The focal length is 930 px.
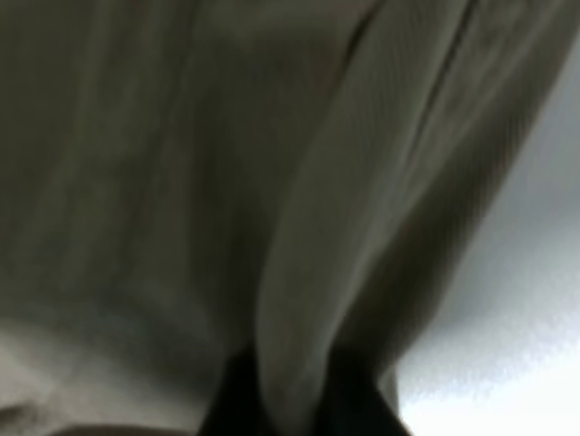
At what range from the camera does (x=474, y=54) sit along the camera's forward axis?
10.3 centimetres

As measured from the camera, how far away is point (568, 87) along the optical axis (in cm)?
10.8

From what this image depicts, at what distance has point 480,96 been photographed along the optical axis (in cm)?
10.6

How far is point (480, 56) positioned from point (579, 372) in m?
0.046

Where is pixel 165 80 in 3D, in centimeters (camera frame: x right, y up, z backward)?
(-1.5, 1.6, -11.0)

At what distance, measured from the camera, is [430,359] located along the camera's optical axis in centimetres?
12.5

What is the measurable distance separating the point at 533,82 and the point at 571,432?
50 millimetres

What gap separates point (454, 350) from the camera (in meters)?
0.124

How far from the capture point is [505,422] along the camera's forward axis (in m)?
0.128

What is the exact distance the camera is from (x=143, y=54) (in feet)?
0.357

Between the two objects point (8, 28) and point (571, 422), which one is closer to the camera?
point (8, 28)

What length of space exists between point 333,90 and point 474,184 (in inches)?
0.83

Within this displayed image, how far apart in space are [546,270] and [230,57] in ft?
0.156

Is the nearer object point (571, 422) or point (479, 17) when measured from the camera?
point (479, 17)

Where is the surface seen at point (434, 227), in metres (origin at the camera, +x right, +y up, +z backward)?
(0.018, -0.001, -0.115)

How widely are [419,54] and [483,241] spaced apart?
27mm

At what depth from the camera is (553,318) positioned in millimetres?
122

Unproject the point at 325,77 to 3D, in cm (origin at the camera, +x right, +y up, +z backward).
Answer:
(0.4, 1.6, -10.5)

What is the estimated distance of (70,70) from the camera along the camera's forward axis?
11.1 centimetres

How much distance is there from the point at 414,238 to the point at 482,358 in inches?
0.81

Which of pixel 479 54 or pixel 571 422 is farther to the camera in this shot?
pixel 571 422
